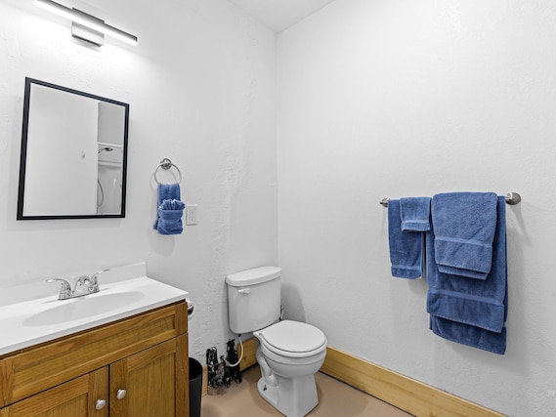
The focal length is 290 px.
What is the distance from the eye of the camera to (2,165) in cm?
124

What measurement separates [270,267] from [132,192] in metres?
1.11

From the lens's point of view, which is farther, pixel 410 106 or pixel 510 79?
pixel 410 106

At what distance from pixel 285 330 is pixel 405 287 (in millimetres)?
776

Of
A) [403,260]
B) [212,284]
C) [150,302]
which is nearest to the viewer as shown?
[150,302]

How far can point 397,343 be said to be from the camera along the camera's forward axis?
1.72 metres

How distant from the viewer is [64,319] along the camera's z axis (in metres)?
1.22

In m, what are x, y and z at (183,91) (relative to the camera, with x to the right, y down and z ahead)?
(-0.58, -0.72, 1.80)

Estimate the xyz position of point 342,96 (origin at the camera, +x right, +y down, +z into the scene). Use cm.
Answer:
(45, -78, 198)

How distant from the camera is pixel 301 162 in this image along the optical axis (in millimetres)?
2219

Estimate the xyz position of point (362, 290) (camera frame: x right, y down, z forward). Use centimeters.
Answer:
(55, 54, 187)

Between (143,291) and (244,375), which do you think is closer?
(143,291)

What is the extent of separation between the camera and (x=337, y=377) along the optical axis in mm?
1981

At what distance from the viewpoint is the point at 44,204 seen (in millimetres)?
1323

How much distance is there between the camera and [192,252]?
6.02ft

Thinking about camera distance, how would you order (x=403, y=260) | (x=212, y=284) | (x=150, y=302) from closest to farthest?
(x=150, y=302) → (x=403, y=260) → (x=212, y=284)

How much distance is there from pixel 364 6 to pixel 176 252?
1972 millimetres

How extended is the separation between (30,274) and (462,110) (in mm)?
2201

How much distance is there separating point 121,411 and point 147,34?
1.82m

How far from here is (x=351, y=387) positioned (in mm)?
1890

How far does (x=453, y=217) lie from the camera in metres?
1.43

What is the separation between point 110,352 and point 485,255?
63.6 inches

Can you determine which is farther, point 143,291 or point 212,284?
point 212,284
